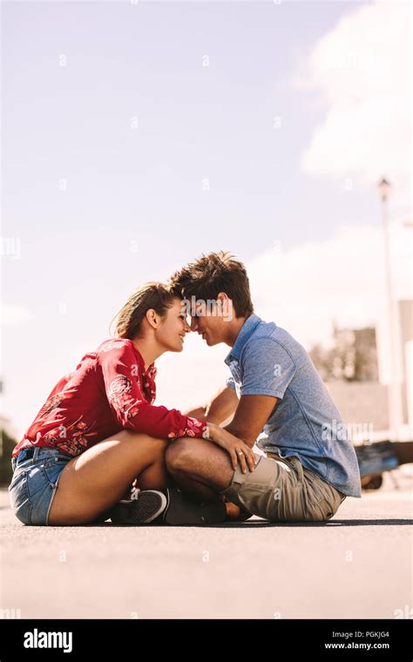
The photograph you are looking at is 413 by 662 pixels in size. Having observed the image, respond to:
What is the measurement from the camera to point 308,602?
2125 mm

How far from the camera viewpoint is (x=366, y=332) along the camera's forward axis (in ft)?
133

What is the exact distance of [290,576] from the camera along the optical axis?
233cm

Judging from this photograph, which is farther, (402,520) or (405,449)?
(405,449)

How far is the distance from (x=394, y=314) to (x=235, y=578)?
24899 millimetres

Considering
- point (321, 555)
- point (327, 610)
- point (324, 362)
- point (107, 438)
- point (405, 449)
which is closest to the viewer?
point (327, 610)

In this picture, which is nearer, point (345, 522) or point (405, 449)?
point (345, 522)

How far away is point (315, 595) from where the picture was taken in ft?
7.10

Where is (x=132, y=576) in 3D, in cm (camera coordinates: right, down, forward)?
(-23, 75, 232)

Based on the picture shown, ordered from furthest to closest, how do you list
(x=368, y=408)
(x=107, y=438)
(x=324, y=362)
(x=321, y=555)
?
(x=324, y=362)
(x=368, y=408)
(x=107, y=438)
(x=321, y=555)

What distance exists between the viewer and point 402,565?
2.44 meters

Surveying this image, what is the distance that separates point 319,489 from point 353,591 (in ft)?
5.69

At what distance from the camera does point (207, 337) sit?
4309mm

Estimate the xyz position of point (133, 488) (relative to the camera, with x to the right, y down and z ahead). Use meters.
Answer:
(-0.39, 0.84, 4.06)

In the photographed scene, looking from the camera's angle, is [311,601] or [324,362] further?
[324,362]

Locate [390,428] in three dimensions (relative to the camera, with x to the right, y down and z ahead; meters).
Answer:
(5.91, 3.15, 24.25)

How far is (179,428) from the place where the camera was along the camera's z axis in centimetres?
363

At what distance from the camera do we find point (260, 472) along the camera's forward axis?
3.71m

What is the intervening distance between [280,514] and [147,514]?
2.27 ft

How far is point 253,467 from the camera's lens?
3678mm

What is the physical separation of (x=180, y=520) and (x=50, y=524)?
2.24ft

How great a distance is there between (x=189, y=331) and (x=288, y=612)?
239 centimetres

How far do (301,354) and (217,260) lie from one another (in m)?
0.80
